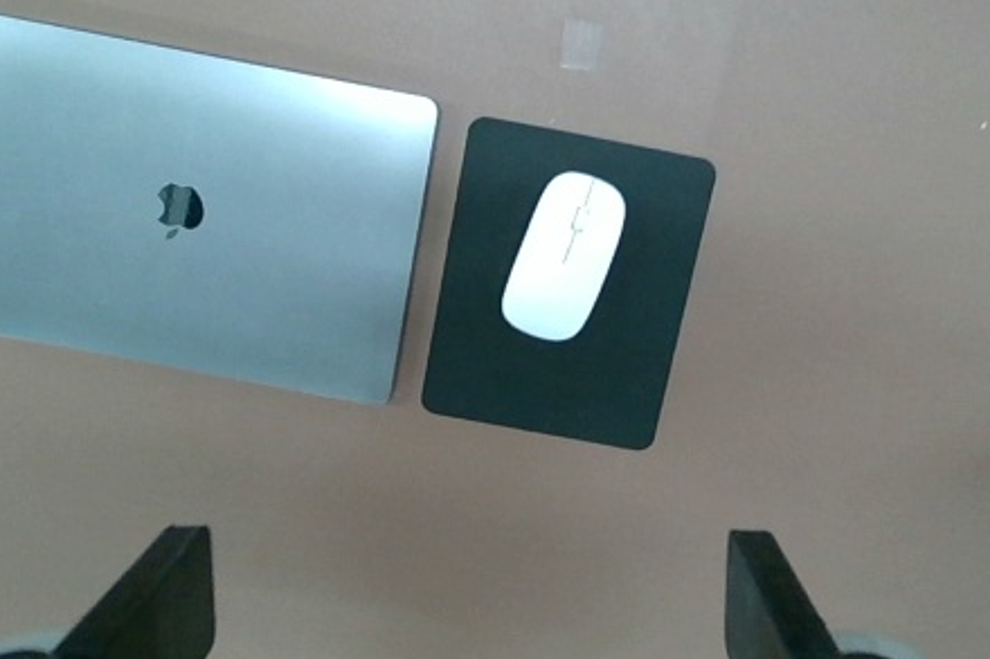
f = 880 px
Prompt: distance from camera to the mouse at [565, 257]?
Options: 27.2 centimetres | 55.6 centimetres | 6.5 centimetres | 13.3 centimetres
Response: 55.6 centimetres

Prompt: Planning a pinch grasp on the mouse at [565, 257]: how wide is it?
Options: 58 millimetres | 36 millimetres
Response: 58 millimetres

